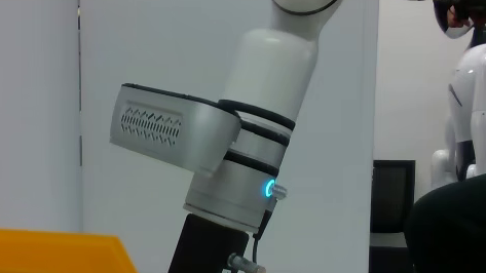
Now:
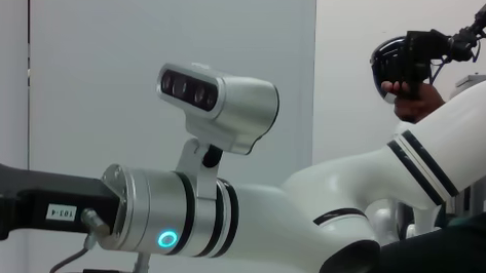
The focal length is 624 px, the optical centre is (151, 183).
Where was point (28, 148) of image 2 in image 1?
[80, 86]
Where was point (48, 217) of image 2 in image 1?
moved
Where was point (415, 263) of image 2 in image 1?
[478, 202]
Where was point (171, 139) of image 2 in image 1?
[225, 74]
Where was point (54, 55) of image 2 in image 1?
out of view
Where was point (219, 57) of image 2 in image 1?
out of view
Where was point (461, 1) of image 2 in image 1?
out of view
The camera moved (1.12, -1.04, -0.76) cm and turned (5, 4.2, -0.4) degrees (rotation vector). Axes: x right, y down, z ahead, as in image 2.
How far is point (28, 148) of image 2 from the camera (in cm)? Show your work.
Match in image 1: (80, 86)
Lens distortion: small
With the camera's turn undone = (80, 86) rotated by (-5, -4.2, 0.4) degrees = (35, 140)
Shift in y = 140 - 148 = -8 px, too small to triangulate
Depth by eye: about 90.9 cm
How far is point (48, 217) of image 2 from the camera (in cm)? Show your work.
Match in image 1: it moved, so can't triangulate
Depth by eye: about 43.7 cm
